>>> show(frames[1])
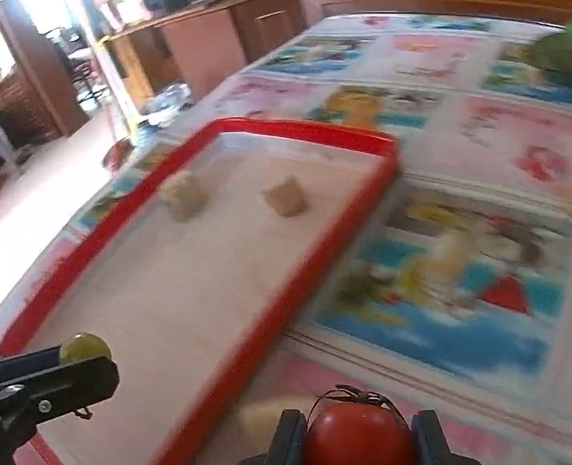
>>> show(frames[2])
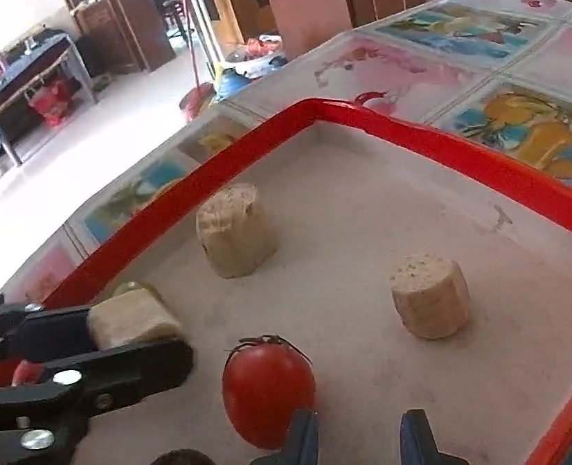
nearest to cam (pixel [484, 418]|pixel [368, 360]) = pixel [484, 418]
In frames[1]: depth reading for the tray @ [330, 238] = 23cm
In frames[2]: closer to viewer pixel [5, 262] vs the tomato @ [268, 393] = the tomato @ [268, 393]
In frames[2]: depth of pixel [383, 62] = 31cm
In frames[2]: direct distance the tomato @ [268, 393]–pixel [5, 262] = 243cm
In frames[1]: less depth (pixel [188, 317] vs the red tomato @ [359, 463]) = the red tomato @ [359, 463]
